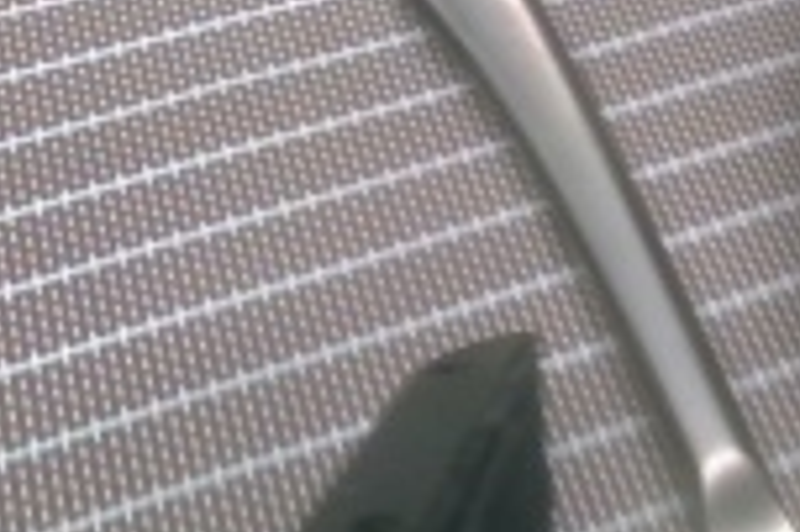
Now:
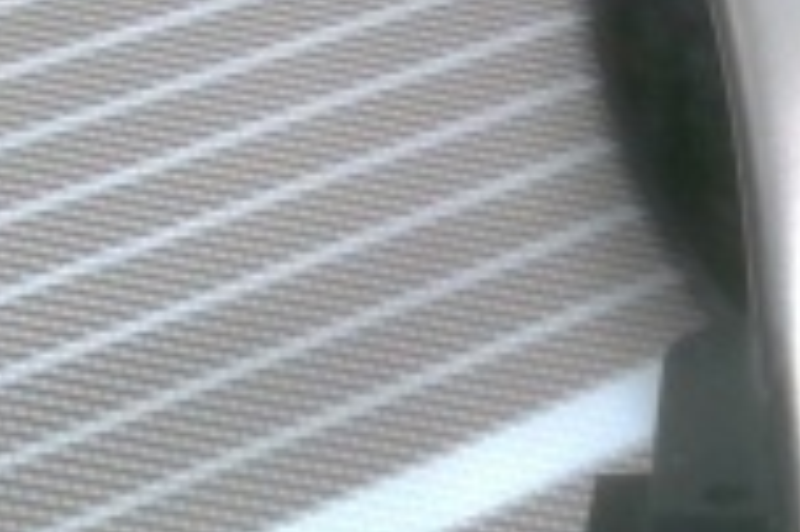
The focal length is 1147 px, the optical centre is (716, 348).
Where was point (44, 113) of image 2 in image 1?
[233, 206]
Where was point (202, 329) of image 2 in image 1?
hidden
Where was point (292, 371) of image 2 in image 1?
hidden
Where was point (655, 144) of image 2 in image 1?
out of view
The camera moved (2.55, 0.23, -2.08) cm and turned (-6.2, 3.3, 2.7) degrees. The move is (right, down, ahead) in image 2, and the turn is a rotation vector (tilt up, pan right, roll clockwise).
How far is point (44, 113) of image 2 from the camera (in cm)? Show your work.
Same point in image 1: (233, 206)
Lens distortion: small
Without the rotation = (233, 206) rotated by (6.2, -3.3, -2.7) degrees = (134, 98)
Shift in x = 134 − 44 = 90 px
Pixels from centre = 134 − 716 = -582 px
Depth = (focal length × move right − pixels from centre × move ahead) ÷ shift = (1147 × 2.55 − (-582) × (-2.08)) ÷ 90 = (2924.85 − 1210.56) ÷ 90 = 1714.29 ÷ 90 = 19.0 cm
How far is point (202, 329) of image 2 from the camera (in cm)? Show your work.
Same point in image 1: hidden, so can't triangulate
Depth ≈ 17.1 cm
